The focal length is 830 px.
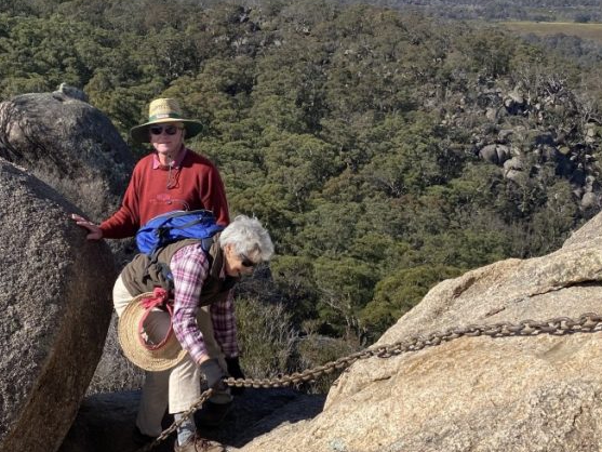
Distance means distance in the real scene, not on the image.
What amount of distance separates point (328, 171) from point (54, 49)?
16682 mm

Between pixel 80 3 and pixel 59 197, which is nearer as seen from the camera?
pixel 59 197

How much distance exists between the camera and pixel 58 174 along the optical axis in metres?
12.4

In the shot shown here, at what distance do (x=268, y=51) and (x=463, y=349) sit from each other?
203 ft

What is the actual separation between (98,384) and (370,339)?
15.4 meters

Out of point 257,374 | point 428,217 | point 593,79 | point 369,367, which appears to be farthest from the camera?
point 593,79

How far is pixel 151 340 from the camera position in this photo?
16.4 feet

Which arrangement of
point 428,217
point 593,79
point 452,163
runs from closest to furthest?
point 428,217, point 452,163, point 593,79

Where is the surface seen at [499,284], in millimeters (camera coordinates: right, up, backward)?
(1208, -358, -5148)

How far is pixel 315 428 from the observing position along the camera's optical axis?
4.32m

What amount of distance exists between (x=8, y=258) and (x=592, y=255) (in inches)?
129

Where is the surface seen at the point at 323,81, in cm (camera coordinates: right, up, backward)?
(158, 1020, -5868)

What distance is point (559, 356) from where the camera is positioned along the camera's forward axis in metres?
3.85

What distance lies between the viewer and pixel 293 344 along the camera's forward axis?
17267 millimetres

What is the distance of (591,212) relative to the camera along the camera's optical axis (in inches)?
1886

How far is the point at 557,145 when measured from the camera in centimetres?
5387

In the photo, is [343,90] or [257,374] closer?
[257,374]

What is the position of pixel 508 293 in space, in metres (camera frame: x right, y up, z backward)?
(1.17, -0.38, -4.79)

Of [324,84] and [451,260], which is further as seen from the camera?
[324,84]

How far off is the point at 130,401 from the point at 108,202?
20.6ft

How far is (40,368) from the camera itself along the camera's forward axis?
472 centimetres

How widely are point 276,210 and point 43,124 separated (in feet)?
73.2

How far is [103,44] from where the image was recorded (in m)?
53.5
